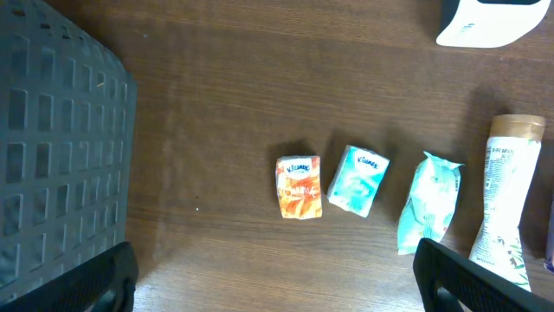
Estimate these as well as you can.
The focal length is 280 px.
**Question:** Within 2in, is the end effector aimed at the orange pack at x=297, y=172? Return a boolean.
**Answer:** False

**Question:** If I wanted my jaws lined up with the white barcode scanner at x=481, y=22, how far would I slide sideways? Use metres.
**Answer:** 0.219m right

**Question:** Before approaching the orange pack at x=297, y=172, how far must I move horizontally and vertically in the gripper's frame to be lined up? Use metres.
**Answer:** 0.024m right / 0.097m down

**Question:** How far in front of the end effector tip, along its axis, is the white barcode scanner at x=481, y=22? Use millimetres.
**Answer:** 262mm

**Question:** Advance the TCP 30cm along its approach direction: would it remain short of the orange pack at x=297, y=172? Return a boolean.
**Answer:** False

